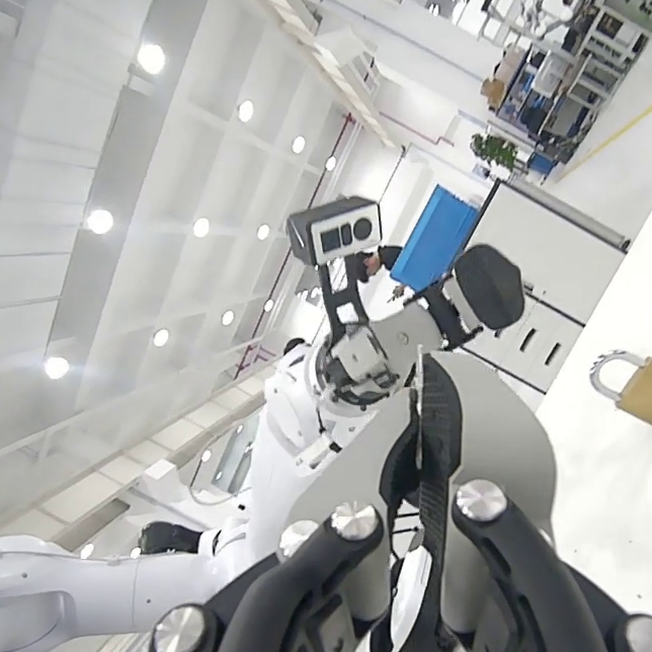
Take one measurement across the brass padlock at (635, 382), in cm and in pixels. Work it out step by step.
Physical span ~ 4.2 cm
Endpoints: (622, 410), (648, 358)
Span in the image = sqrt((648 - 622)**2 + (410 - 358)**2) = 58 px
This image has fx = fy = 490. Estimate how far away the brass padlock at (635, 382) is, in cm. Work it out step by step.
Depth = focal length * physical span / span in the image = 490 * 4.2 / 58 = 35.5 cm
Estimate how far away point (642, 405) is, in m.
0.357
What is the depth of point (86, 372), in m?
4.046
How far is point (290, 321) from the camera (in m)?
6.447
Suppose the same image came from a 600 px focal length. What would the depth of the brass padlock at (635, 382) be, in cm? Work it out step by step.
Depth = focal length * physical span / span in the image = 600 * 4.2 / 58 = 43.4 cm
